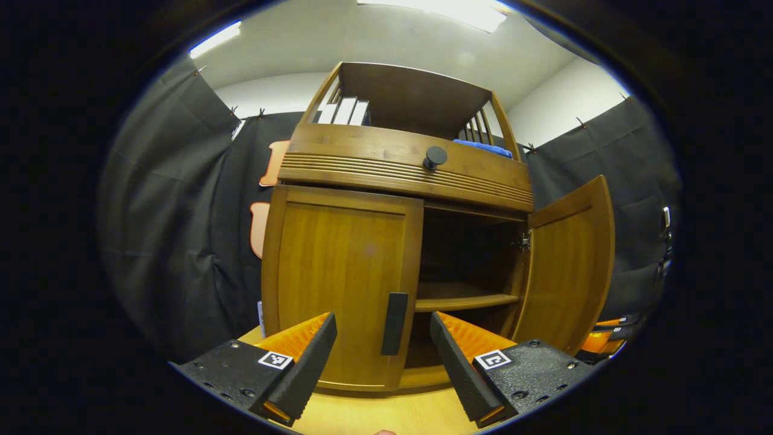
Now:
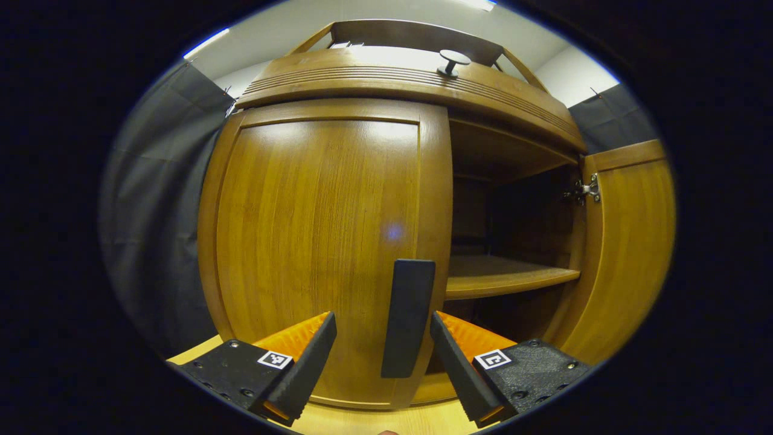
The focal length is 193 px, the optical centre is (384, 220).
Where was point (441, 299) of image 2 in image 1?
[413, 312]
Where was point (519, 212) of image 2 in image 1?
[481, 251]
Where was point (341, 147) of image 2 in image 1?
[359, 229]
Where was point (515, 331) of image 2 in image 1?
hidden
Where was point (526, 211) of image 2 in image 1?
[485, 250]
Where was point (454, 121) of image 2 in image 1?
[428, 208]
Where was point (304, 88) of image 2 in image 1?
[333, 180]
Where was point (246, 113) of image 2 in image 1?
[289, 189]
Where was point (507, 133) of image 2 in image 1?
[464, 211]
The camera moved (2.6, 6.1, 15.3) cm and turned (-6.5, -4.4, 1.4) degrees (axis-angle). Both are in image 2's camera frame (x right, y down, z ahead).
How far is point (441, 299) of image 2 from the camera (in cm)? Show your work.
In image 1: (413, 312)
Lens distortion: too large to triangulate
Estimated depth ≈ 16.7 cm
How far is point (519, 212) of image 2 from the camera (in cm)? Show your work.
In image 1: (481, 251)
Lens distortion: too large to triangulate
Estimated depth ≈ 38.3 cm
